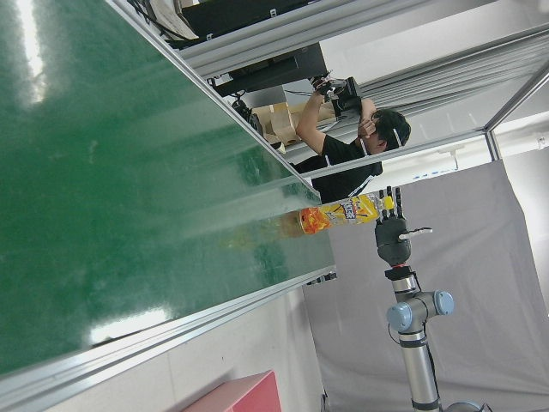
1. Give the depth of pixel (107, 179) relative to the camera. (in centimetres)
25.2 cm
2. Give the depth of pixel (387, 235) relative to the camera. (in centimetres)
132.7 cm
3. Give the depth of pixel (126, 300) relative to the camera. (in centimetres)
24.3 cm
4. Give the depth of pixel (297, 356) relative to the camera. (in centimetres)
137.8 cm
5. Give the depth of pixel (35, 92) relative to the camera. (in centimetres)
21.0 cm
6. Give the depth of pixel (6, 209) relative to the camera. (in centimetres)
17.6 cm
7. Give me the depth of pixel (80, 23). (in centimetres)
26.4 cm
8. Give an estimate of the distance between pixel (107, 179) and pixel (35, 92). (in centimetres)
6.4 cm
